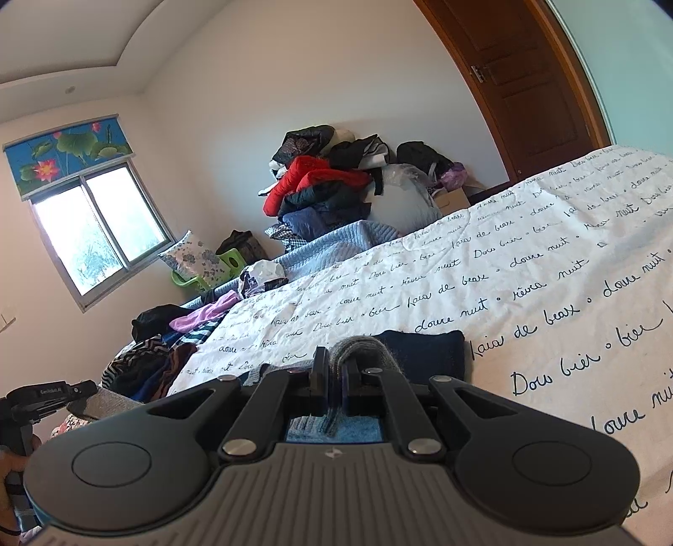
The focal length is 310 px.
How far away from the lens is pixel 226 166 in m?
2.67

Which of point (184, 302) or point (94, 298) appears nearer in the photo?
point (94, 298)

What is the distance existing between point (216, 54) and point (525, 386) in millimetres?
3145

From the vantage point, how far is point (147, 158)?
8.213 feet

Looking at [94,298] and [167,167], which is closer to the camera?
[94,298]

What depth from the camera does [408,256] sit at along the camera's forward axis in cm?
57.1

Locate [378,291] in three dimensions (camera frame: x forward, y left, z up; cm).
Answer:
(51.7, -7.5, -1.8)

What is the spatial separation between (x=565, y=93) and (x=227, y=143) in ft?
9.50

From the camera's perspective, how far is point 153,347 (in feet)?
2.32

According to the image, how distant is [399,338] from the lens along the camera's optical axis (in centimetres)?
35.9

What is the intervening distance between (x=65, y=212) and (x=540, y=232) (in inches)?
108.62

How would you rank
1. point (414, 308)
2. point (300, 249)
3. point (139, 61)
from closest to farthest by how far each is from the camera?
point (414, 308), point (300, 249), point (139, 61)

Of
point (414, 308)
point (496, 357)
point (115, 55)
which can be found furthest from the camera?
point (115, 55)

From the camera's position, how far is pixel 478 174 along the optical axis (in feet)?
7.00

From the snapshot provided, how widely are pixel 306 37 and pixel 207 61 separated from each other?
0.99m

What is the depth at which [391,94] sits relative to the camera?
6.682ft

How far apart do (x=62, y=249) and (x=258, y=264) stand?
5.905 feet

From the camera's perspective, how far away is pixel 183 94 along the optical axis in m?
2.42

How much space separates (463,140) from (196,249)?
7.458 ft

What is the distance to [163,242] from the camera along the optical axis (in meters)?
2.48

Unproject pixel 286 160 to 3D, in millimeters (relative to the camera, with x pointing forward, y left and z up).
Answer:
(1995, 314, 806)

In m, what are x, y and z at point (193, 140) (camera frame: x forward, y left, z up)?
(2.620, 1.351, 1.352)

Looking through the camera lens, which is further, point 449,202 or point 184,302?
point 184,302
